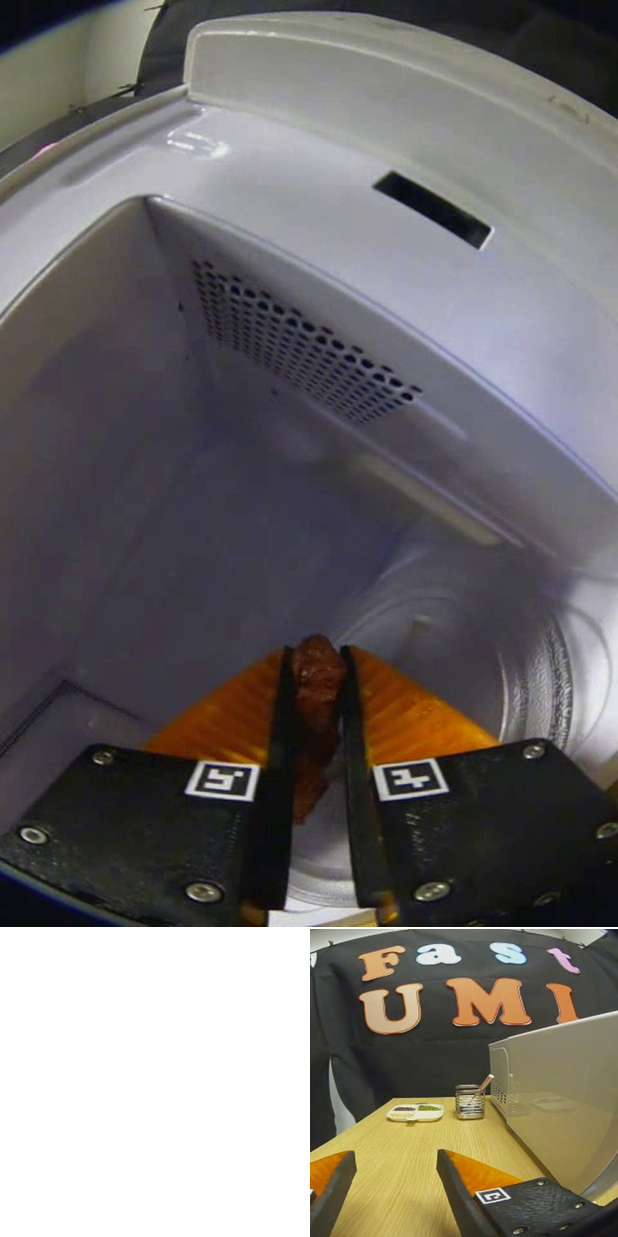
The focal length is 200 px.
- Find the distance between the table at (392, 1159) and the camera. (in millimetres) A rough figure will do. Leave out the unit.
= 311
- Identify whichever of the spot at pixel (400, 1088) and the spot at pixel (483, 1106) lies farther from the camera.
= spot at pixel (400, 1088)
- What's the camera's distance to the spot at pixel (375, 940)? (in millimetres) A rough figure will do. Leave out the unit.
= 800
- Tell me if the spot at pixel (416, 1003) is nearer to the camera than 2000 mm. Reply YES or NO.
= YES
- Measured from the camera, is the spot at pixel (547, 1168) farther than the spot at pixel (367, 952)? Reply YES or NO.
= NO
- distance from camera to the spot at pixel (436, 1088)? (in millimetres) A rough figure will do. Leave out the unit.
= 971
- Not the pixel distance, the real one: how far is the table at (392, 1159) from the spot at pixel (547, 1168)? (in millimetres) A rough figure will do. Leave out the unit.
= 263
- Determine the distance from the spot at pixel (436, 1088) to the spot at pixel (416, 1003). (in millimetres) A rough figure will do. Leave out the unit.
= 479
